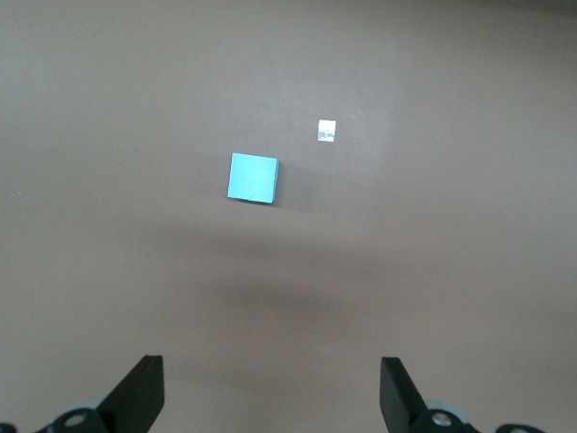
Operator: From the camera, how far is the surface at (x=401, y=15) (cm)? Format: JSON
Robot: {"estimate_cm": 52.3}
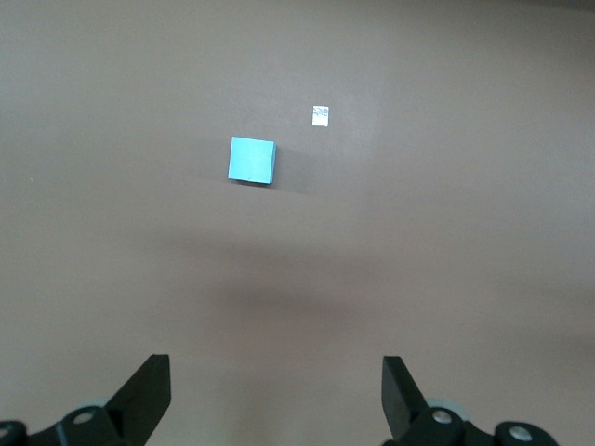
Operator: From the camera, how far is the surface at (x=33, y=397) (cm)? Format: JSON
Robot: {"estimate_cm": 64.3}
